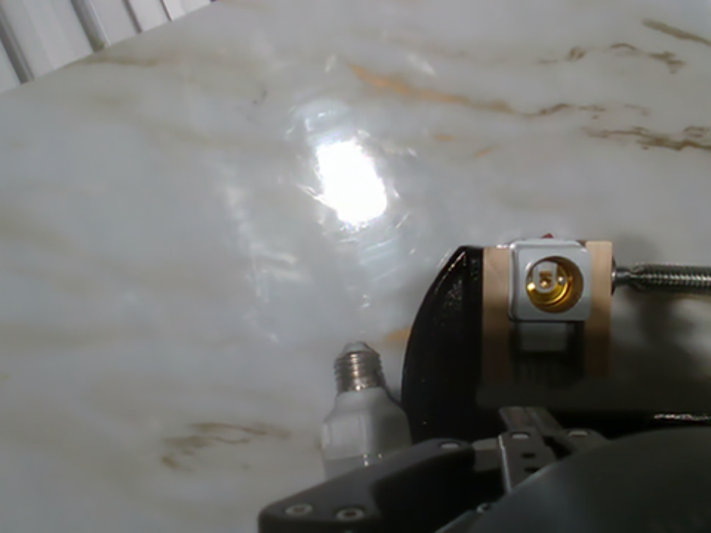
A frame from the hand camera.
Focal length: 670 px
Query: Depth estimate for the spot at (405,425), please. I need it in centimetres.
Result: The depth is 36.8 centimetres.
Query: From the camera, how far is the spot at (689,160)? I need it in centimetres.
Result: About 37.7 centimetres from the camera.
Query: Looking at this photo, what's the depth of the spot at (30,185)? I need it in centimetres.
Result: That's 39.4 centimetres.
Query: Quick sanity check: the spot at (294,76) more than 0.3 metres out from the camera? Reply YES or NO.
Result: YES
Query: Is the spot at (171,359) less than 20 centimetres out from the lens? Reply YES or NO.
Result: NO
